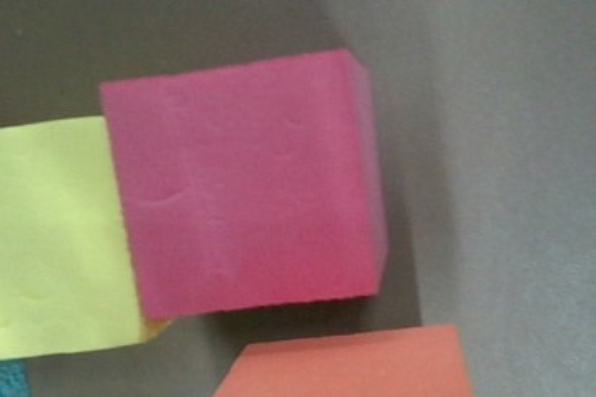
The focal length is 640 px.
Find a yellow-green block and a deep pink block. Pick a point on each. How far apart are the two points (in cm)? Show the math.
Yellow-green block: pixel (0, 223), depth: about 15.9 cm
Deep pink block: pixel (248, 163), depth: about 15.3 cm
Gap in the image plane: about 6.5 cm
Depth gap = 15.9 - 15.3 = 0.6 cm
Straight-line distance = sqrt(gap in the image plane^2 + depth gap^2) = sqrt(6.5^2 + 0.6^2) = 6.5 cm
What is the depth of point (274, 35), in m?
0.207
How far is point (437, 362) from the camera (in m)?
0.153
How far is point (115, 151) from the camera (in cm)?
15.3
